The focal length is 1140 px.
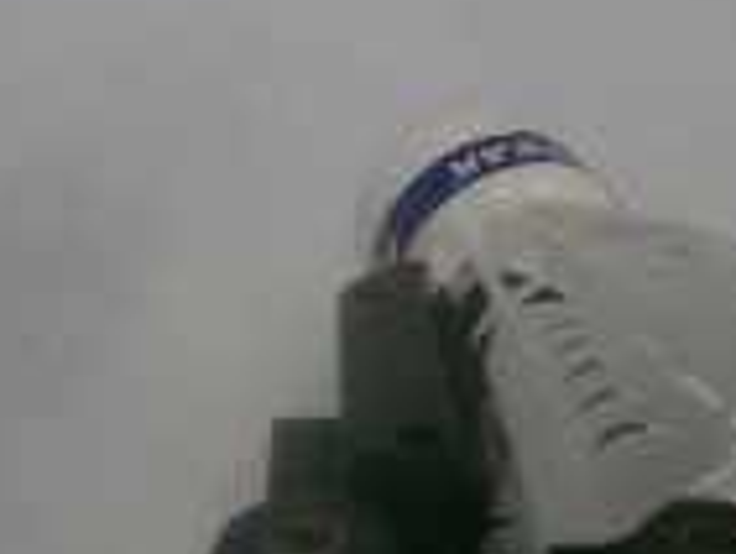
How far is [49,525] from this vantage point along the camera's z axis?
0.159 metres

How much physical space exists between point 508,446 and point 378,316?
0.022m

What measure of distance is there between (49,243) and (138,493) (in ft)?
0.133

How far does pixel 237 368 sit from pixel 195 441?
0.044 ft

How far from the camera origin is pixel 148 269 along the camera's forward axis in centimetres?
17.6

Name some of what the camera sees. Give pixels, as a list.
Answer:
- white shuttlecock (686, 373)

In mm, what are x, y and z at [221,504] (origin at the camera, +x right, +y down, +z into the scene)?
(-22, 34, 168)

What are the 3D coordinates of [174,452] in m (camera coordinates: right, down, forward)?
(-0.029, 0.026, 0.169)

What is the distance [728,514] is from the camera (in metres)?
0.078

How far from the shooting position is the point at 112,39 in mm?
186

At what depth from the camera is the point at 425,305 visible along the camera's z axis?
0.108 meters

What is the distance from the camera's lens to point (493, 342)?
0.103 m

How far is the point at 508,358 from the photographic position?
9.8 centimetres

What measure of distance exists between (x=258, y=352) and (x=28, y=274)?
37 millimetres

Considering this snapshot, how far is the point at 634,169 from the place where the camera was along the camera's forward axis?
217 mm
